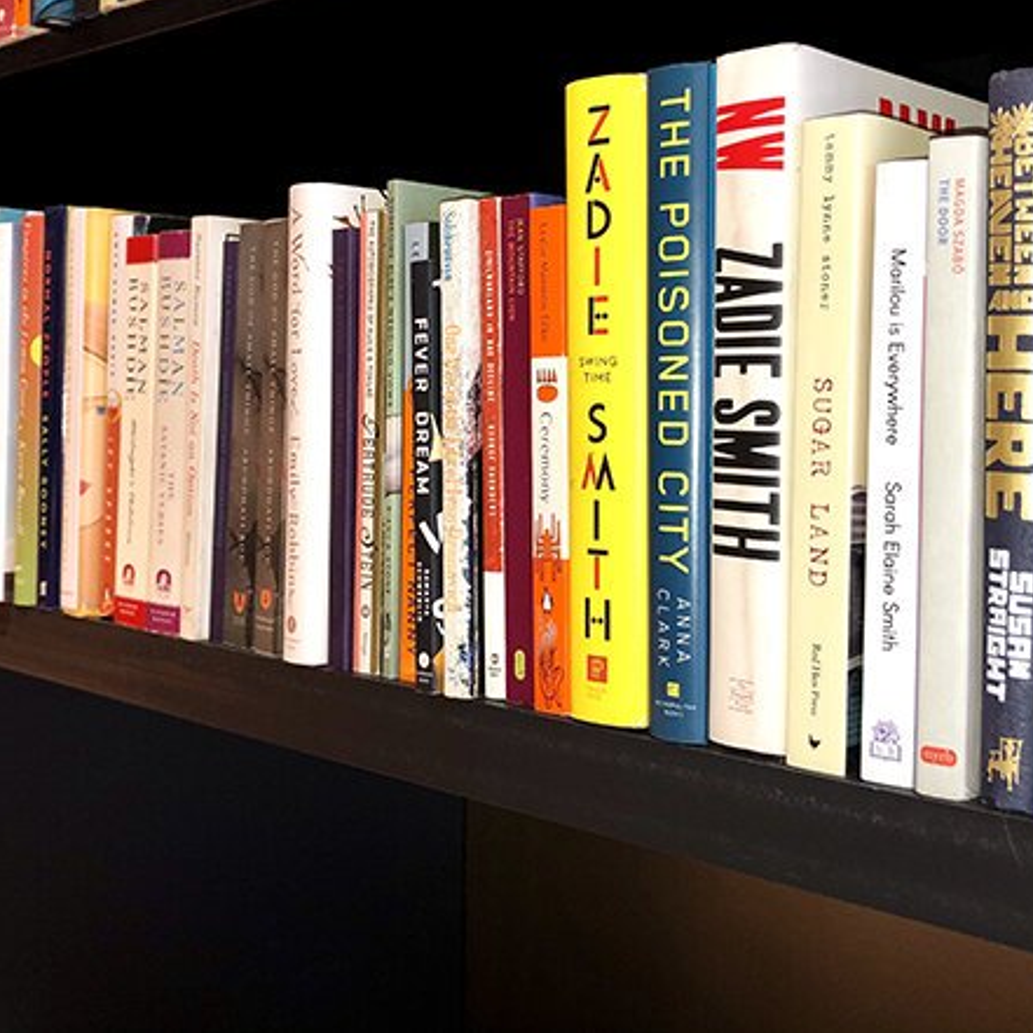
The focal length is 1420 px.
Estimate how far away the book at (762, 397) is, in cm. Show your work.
Endpoints: (923, 83), (712, 742)
Actual size ~ 27.0 cm
Apparent size = sqrt((923 - 712)**2 + (742 - 83)**2) = 692 px
Distance from the camera = focal length * actual size / apparent size = 1420 * 27.0 / 692 = 55.4 cm
